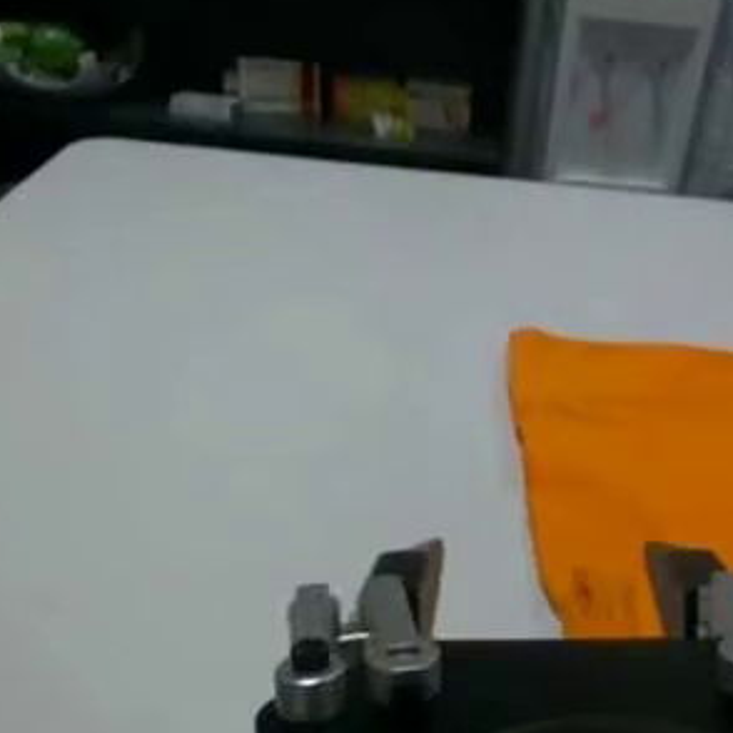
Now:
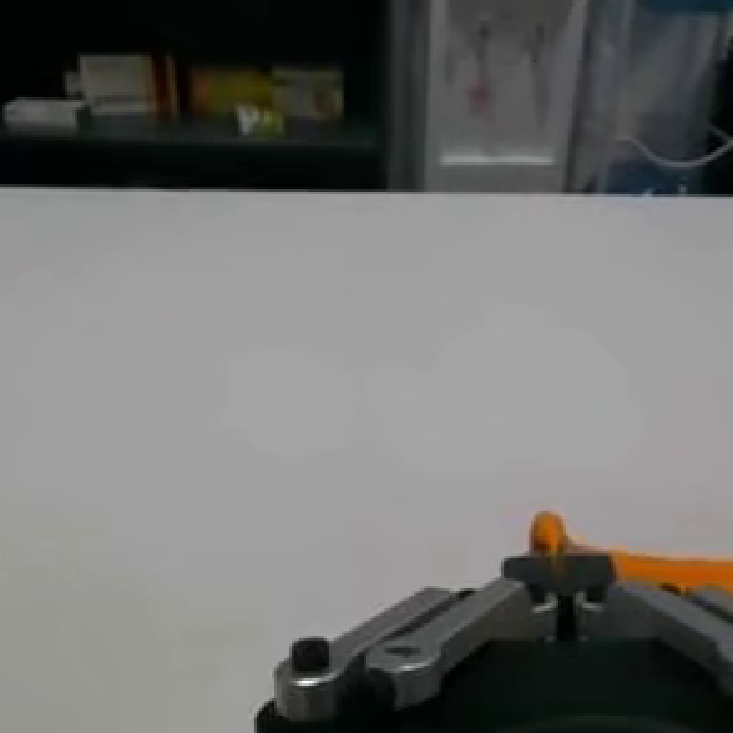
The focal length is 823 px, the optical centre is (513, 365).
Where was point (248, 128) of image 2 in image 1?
[381, 133]
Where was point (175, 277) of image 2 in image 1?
[345, 234]
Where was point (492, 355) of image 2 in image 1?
[611, 320]
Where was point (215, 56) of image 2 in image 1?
[358, 65]
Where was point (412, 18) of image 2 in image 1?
[544, 42]
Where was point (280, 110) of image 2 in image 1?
[412, 119]
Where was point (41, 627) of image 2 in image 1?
[249, 470]
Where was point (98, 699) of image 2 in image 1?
[293, 524]
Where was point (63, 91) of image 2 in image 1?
[221, 87]
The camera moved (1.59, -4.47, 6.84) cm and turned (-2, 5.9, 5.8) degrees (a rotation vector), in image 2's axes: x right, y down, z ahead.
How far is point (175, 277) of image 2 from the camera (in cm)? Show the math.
Same point in image 1: (345, 234)
Lens distortion: small
With the camera's turn undone = (345, 234) rotated by (2, -5.9, -5.8) degrees = (239, 223)
Shift in x = 239 - 175 = 64 px
Pixels from centre = 239 - 513 = -274 px
Depth = (focal length * move right - pixels from centre * move ahead) / shift = (823 * 1.59 - (-274) * 6.84) / 64 = (1308.57 - (-1874.16)) / 64 = 3182.73 / 64 = 49.7 cm
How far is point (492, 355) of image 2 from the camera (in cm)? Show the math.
Same point in image 1: (611, 320)
Lens distortion: small
With the camera's turn undone = (611, 320) rotated by (2, -5.9, -5.8) degrees = (520, 286)
Shift in y = 286 - 355 = -69 px
Pixels from centre = 286 - 365 = -79 px
Depth = (focal length * move down - pixels from centre * move ahead) / shift = (823 * (-4.47) - (-79) * 6.84) / (-69) = (-3678.81 - (-540.36)) / (-69) = -3138.45 / (-69) = 45.5 cm
